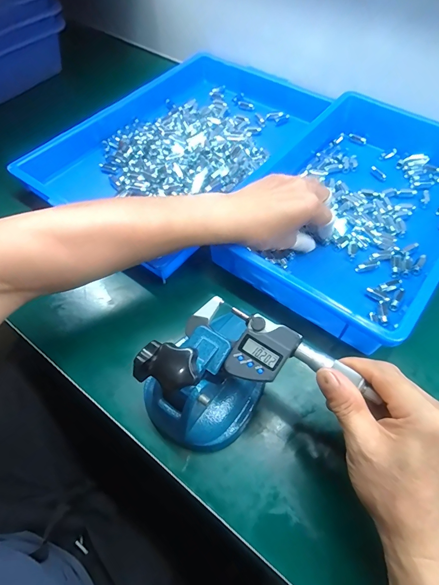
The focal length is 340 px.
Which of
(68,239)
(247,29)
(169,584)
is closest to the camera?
(68,239)

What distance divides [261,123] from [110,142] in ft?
0.818

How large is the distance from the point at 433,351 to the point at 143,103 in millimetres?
577

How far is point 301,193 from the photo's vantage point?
1.194ft

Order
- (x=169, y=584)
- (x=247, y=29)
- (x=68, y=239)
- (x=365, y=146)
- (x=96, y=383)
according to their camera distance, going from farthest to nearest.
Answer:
(x=247, y=29)
(x=365, y=146)
(x=169, y=584)
(x=96, y=383)
(x=68, y=239)

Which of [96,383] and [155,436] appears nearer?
[155,436]

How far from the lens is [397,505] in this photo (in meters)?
0.209

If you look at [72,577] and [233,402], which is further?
[72,577]

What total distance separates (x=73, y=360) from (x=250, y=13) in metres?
0.612

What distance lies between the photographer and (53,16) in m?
0.653

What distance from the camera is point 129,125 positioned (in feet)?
1.964

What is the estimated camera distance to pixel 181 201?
0.354m

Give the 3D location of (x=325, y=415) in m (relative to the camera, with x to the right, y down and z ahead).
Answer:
(0.106, 0.124, 0.334)

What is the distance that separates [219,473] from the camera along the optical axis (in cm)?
30.3

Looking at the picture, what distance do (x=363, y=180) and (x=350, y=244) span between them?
136 mm

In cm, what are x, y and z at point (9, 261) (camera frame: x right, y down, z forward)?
(-17.1, -2.4, 28.6)

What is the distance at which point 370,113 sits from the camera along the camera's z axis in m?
0.544

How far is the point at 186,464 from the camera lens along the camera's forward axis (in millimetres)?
308

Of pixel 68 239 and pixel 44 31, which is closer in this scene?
pixel 68 239

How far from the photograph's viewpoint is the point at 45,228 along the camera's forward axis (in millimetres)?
297

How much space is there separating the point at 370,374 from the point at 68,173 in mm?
516

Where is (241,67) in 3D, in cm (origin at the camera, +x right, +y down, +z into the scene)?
(3.8, -39.1, 63.9)

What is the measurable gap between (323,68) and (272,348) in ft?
1.716
